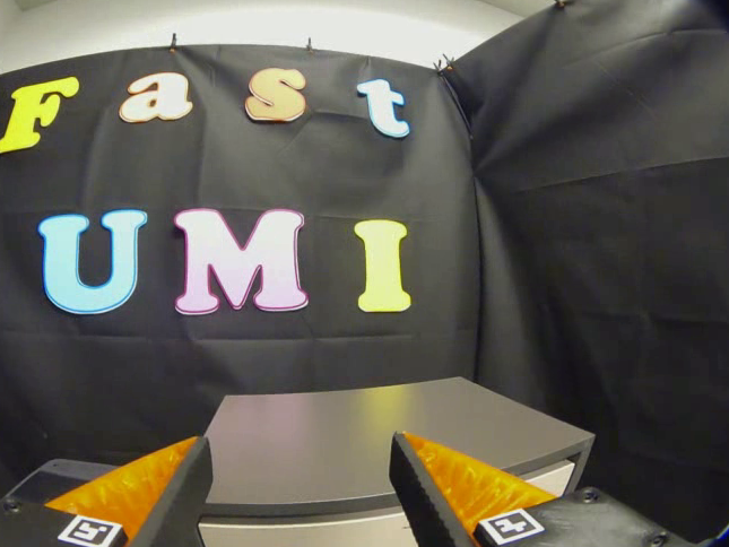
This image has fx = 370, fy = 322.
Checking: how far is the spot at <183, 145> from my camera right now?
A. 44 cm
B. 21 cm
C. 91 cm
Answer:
C
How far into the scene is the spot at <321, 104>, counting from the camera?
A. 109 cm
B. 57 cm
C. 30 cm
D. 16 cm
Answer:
A
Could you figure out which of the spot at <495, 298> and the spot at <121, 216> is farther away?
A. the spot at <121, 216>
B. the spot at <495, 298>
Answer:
B
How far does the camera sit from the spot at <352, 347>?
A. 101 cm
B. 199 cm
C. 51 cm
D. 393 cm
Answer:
A
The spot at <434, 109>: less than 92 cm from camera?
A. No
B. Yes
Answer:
A
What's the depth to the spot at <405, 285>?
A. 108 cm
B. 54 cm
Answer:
A
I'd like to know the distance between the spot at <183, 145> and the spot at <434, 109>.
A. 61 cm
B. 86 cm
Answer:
B
